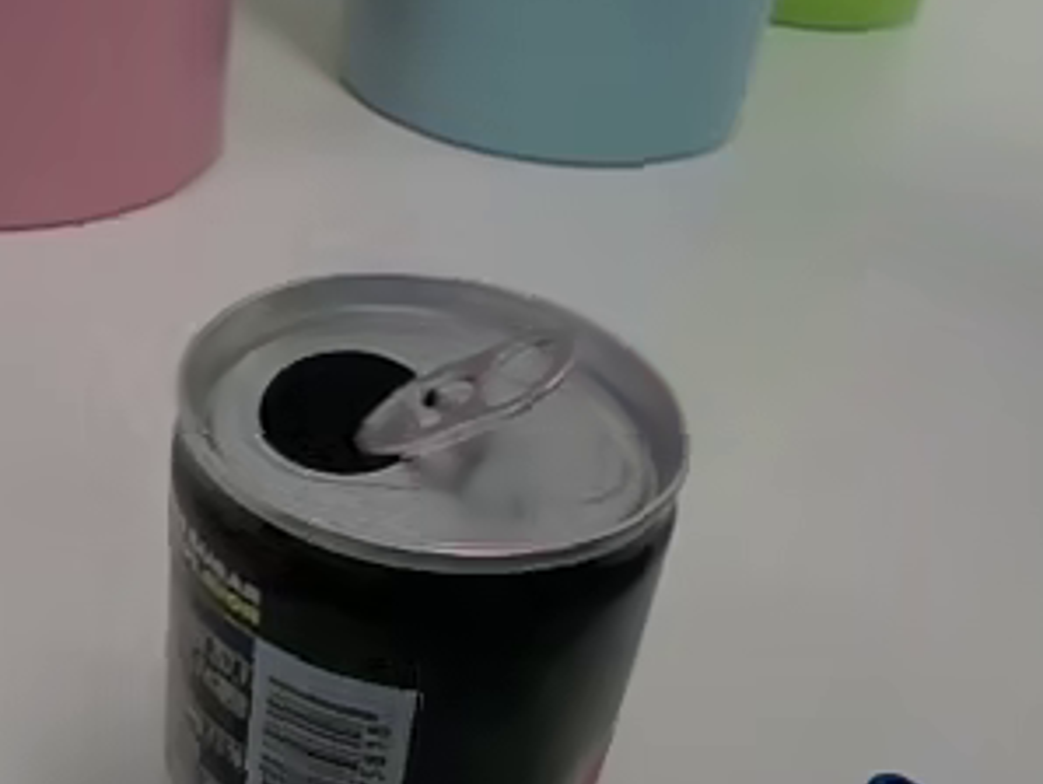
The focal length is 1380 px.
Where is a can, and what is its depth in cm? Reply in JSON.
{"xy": [414, 722], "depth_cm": 13.0}
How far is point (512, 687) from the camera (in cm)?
12.9
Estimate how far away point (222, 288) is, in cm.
37.3
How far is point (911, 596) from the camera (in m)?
0.283
